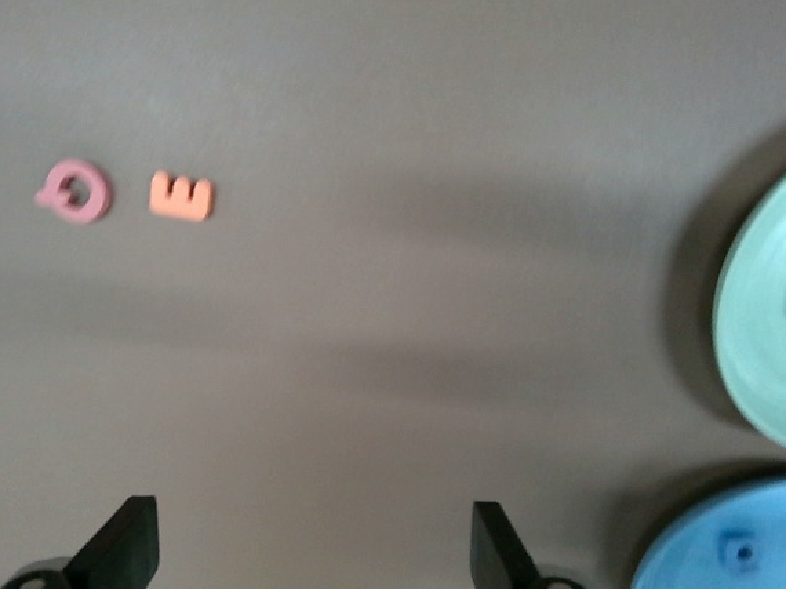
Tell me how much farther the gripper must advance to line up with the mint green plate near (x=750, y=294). 14.6 cm
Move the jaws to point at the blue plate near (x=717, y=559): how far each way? right 26.0 cm and down 11.3 cm
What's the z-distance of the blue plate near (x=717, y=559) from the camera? 35.9 cm
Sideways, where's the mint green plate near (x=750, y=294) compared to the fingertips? right 24.0 cm
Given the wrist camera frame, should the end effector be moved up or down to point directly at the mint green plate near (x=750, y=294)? up
